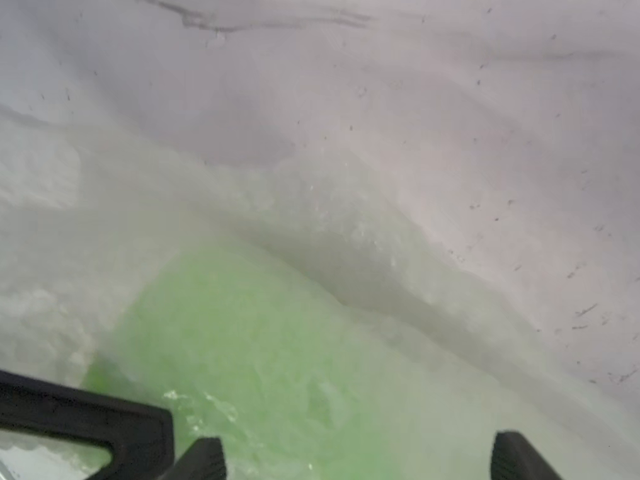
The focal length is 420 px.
<question>How far is the spot at pixel x=402, y=180 from the spot at pixel x=638, y=346, in centimetres? Round it.</question>
<answer>about 12 cm</answer>
<question>Work out how far the spot at pixel x=402, y=180 is from the camera's viewpoint. (Unit: centimetres) Round it.</question>
<answer>about 19 cm</answer>
<question>How far is it from the spot at pixel x=354, y=33 over to the spot at pixel x=567, y=448, in centimetres? Round it.</question>
<answer>about 20 cm</answer>
